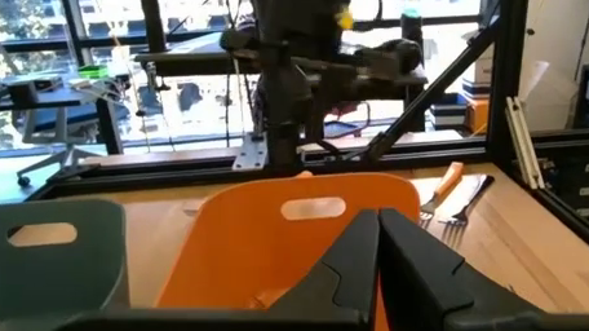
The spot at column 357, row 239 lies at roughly 8.4 cm from the camera.
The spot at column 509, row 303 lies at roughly 5.8 cm from the camera.
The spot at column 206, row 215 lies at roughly 35.3 cm from the camera.
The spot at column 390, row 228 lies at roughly 9.0 cm from the camera.
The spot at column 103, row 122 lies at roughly 210.3 cm from the camera.
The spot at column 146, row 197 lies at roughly 66.6 cm from the camera.
